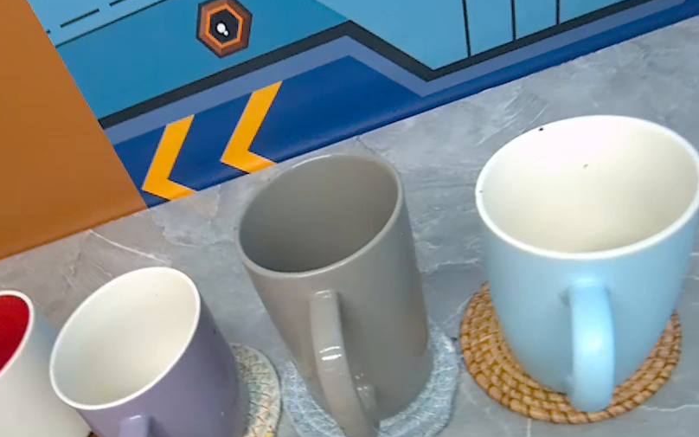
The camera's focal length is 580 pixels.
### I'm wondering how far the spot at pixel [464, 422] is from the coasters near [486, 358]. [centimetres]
The distance is about 3.8 centimetres.

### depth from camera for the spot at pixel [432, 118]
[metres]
Approximately 0.520 metres.

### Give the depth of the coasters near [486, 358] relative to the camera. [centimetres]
Its depth is about 33.0 centimetres.

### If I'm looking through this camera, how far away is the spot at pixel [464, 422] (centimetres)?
Roughly 30.9 centimetres from the viewpoint.

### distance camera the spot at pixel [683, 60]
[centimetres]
The camera is 48.5 centimetres from the spot at pixel [683, 60].

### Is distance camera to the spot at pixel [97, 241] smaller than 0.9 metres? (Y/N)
Y

